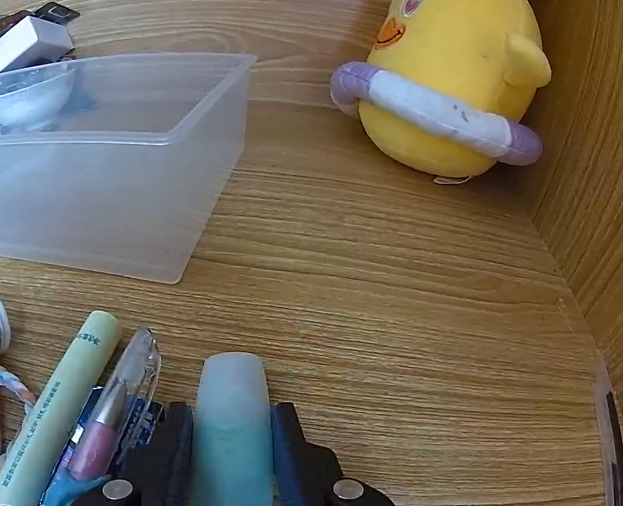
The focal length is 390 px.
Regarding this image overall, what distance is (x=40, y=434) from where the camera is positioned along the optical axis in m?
0.09

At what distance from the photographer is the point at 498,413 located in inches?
5.51

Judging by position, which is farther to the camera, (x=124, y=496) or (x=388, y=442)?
(x=388, y=442)

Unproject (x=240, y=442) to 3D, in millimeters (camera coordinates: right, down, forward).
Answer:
(-19, 54, 100)

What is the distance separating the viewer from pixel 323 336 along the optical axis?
15.7 cm

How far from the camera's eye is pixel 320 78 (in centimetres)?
36.8

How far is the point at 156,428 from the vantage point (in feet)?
0.30

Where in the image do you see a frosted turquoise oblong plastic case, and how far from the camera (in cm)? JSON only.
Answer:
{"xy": [232, 470], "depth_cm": 9.4}

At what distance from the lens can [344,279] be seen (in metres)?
0.19

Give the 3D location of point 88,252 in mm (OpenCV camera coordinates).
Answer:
(-99, -3, 156)

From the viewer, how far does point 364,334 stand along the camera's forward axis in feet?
0.53

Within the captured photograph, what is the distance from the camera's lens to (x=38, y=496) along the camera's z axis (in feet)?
0.25

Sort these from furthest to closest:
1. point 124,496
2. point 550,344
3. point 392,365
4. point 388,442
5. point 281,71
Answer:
point 281,71
point 550,344
point 392,365
point 388,442
point 124,496

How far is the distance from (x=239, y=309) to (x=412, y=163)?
0.17 meters

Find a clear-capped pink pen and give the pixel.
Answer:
[115, 407]

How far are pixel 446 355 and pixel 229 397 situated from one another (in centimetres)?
9.7

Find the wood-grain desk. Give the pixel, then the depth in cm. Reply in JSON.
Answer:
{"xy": [362, 293], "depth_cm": 18.0}

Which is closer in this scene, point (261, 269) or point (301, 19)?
point (261, 269)

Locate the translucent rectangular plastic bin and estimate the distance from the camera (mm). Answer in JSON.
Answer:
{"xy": [59, 198], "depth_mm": 136}

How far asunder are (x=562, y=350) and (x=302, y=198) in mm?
174

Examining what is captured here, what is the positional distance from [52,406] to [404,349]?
13.6cm

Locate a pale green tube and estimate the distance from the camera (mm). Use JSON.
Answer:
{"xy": [59, 413], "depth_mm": 95}
